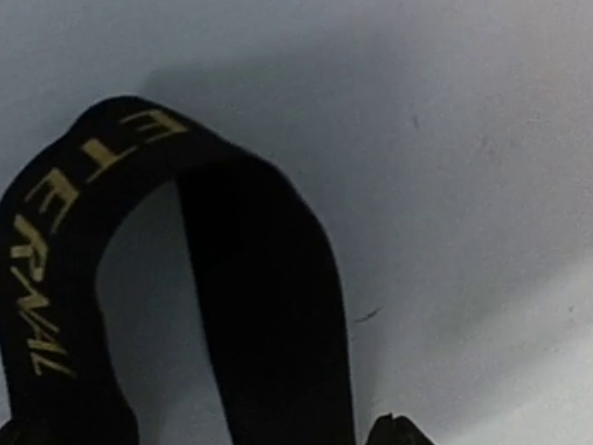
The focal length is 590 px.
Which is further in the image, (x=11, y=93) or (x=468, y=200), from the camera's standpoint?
(x=468, y=200)

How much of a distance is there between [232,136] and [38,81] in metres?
0.033

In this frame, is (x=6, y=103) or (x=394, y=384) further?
(x=394, y=384)

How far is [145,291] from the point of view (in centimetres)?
9.8

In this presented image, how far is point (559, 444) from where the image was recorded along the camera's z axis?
0.146 m

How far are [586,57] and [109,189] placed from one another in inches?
3.92

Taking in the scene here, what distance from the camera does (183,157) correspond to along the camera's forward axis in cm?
8.1

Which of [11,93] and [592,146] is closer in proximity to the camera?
[11,93]

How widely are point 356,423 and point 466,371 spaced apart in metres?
0.027

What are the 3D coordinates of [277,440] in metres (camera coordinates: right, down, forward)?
(-0.003, 0.044, 0.113)

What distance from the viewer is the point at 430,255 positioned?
11.3 cm

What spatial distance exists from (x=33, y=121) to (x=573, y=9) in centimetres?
10.6

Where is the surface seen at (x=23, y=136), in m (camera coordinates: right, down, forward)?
(-0.043, -0.013, 0.085)

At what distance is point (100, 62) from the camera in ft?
0.279

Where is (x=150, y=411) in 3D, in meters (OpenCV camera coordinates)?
(-0.027, 0.037, 0.106)

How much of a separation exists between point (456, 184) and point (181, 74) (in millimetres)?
56

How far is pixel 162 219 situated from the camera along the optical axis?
0.095 meters

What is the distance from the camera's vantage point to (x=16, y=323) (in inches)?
3.42

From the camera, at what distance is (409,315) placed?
0.381 ft

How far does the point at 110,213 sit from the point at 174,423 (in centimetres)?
4.9

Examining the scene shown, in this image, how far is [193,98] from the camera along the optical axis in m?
0.091
